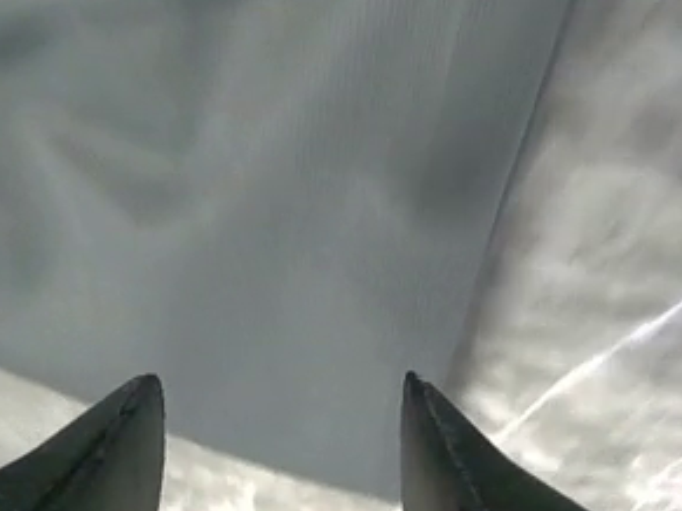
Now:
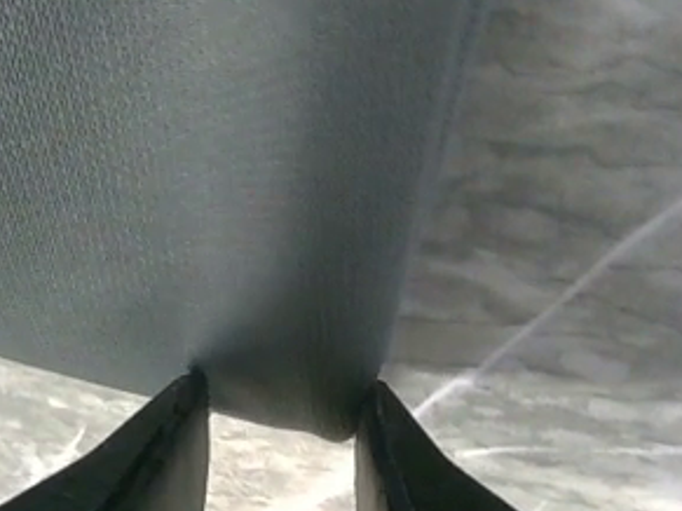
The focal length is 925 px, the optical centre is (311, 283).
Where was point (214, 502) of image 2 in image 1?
out of view
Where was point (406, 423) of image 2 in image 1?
on the gripper
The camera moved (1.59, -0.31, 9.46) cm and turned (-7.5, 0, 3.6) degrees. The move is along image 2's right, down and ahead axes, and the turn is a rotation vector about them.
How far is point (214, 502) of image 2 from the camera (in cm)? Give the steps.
Same point in image 1: out of view, so can't triangulate
Estimated depth ≈ 22.3 cm
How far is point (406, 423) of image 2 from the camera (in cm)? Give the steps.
Same point in image 1: it moves with the camera, so can't triangulate
Estimated depth ≈ 12.1 cm
